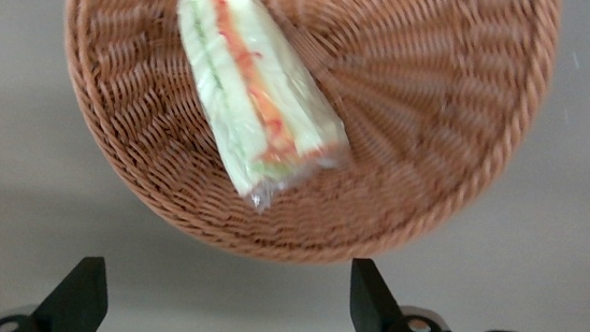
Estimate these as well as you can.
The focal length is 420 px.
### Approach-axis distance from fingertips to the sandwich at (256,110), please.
5.1 centimetres

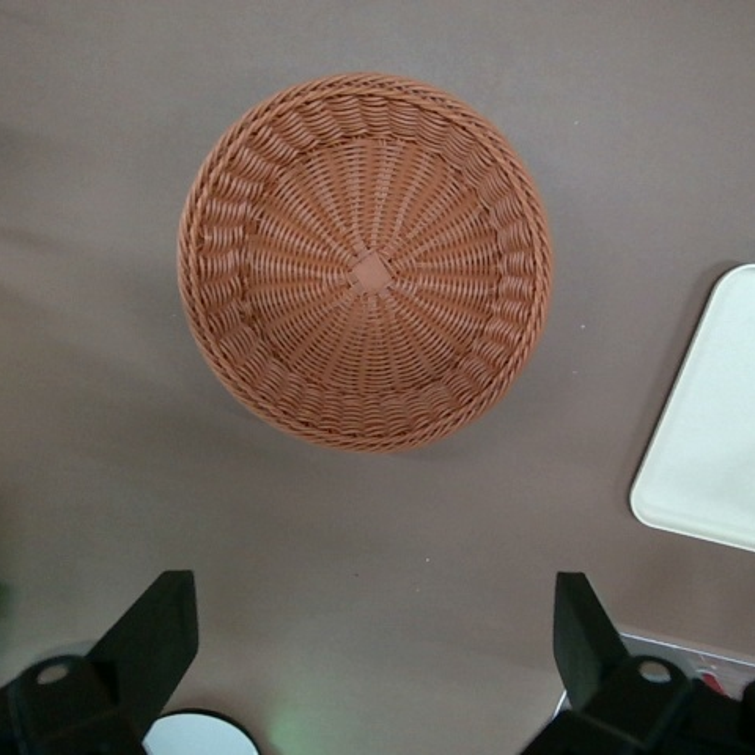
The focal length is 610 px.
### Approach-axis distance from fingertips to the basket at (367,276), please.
37.1 centimetres

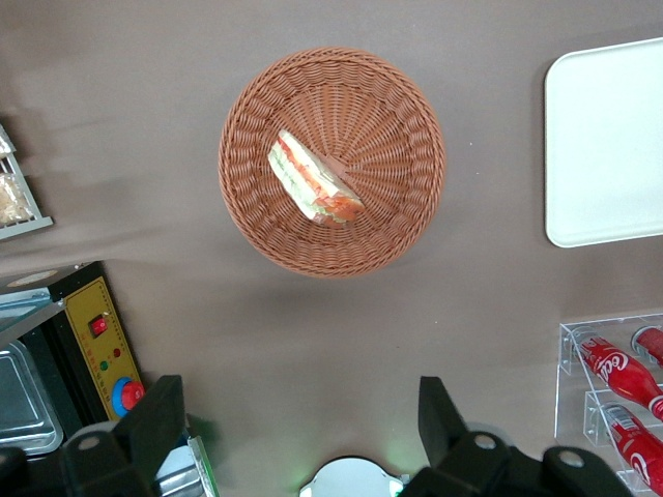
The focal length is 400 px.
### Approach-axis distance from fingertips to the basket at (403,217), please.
40.5 centimetres

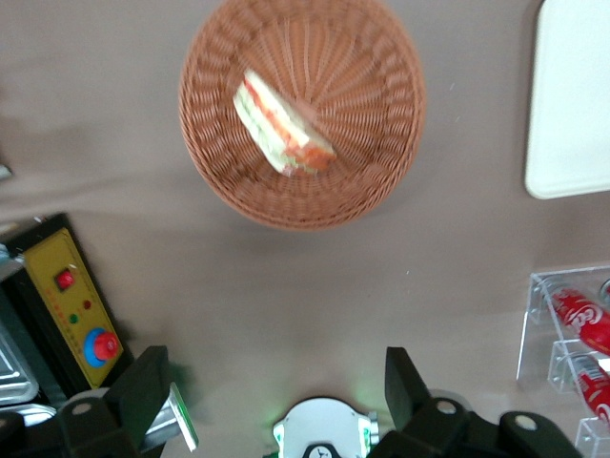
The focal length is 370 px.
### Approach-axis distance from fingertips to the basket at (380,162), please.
34.1 centimetres

